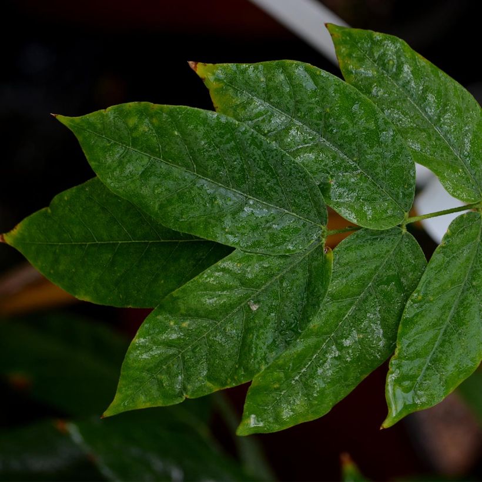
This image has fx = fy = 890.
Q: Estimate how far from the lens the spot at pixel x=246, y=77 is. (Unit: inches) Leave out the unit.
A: 7.7
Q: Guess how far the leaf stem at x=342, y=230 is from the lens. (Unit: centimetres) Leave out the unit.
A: 20.4
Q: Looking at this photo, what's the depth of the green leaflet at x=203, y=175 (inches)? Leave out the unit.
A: 7.6
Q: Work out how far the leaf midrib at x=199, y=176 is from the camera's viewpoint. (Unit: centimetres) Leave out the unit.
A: 19.3
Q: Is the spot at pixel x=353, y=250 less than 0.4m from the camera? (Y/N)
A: Y
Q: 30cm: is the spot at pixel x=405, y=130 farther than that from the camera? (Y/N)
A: N
